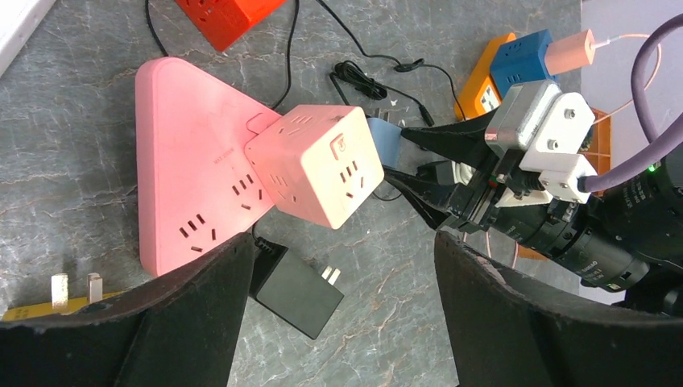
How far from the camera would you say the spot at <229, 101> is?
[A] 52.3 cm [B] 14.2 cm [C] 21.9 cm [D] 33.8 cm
C
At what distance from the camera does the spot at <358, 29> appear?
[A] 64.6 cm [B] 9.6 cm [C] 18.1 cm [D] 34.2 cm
D
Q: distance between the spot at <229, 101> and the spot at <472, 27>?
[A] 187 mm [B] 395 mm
B
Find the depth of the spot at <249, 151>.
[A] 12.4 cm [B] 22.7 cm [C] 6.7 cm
B
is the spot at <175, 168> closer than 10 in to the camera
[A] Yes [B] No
A
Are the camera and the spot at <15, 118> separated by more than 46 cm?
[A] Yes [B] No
B
